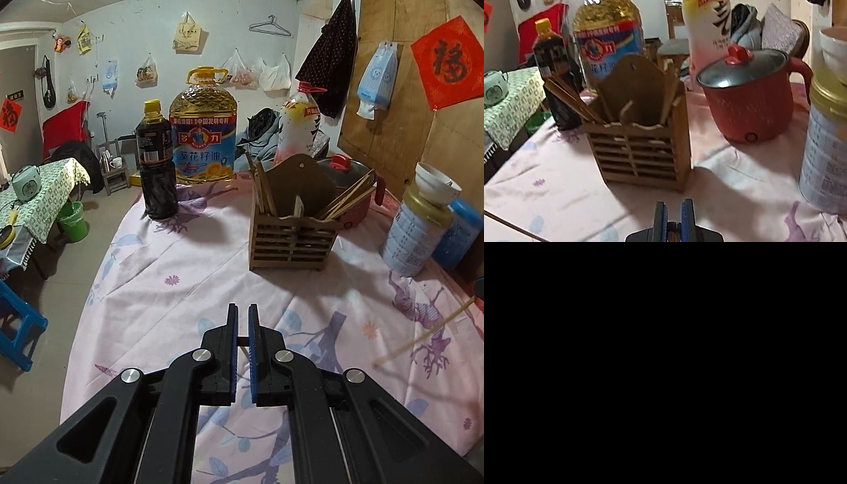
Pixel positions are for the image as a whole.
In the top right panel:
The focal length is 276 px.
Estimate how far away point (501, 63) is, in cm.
252.7
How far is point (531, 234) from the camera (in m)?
0.365
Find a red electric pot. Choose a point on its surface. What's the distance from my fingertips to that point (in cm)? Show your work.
Where the fingertips would meet: pixel (677, 215), depth ≈ 12.9 cm
Red electric pot: pixel (748, 94), depth ≈ 41.3 cm
Ahead = object depth − fingertip depth = 41.3 − 12.9 = 28.4 cm
Right of the fingertips ≈ 11.2 cm
Down from the fingertips ≈ -10.7 cm
Distance = √(ahead² + right² + down²) = √(28.4² + 11.2² + (-10.7)²) = 32.3 cm
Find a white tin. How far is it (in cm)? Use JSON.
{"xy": [844, 143], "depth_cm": 27.9}
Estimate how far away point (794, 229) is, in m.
0.324
